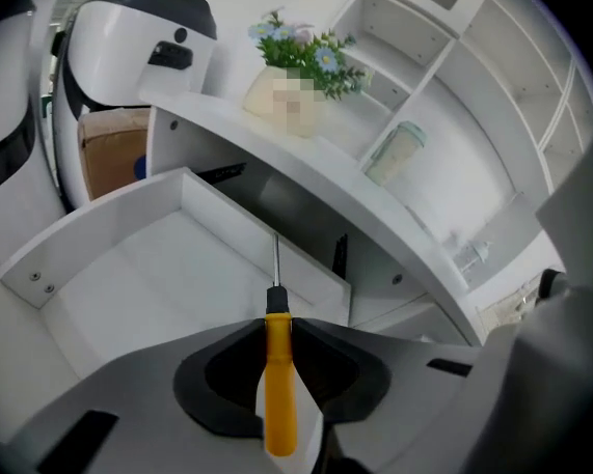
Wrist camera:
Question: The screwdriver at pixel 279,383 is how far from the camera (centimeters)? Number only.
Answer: 8.5

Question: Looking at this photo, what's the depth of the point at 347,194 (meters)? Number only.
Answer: 0.114

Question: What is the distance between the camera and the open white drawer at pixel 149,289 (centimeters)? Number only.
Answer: 14.4

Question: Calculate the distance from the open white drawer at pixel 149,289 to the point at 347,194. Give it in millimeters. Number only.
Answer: 247

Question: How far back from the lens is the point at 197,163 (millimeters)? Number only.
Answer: 258

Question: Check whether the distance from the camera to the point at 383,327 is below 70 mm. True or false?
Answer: false

